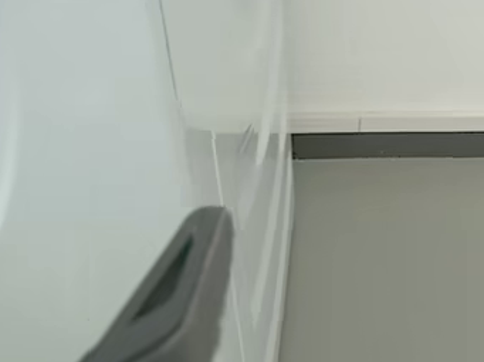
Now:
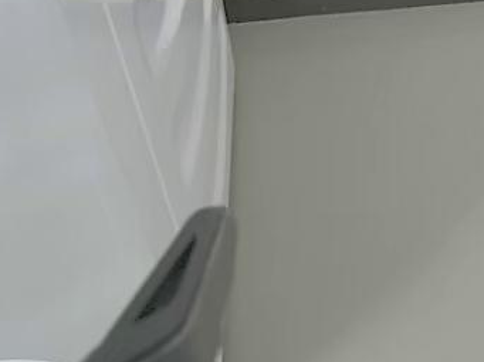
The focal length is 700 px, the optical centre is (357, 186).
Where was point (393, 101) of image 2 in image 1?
[444, 246]
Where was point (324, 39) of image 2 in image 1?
[381, 180]
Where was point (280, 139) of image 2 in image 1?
[334, 274]
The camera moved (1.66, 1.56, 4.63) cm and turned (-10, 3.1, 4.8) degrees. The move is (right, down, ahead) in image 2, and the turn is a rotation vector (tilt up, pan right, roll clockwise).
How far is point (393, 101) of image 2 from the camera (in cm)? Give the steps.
In image 1: (444, 246)
Lens distortion: small
Corrected for the turn = (444, 246) rotated by (10, -3.1, -4.8) degrees = (405, 118)
Disparity in y = 118 - 101 = 17 px
Pixels from centre = 118 - 186 = -68 px
Depth = (focal length · move down - pixels from centre · move ahead) / disparity = (700 · 1.56 - (-68) · 4.63) / 17 = (1092 - (-314.84)) / 17 = 1406.84 / 17 = 82.8 cm
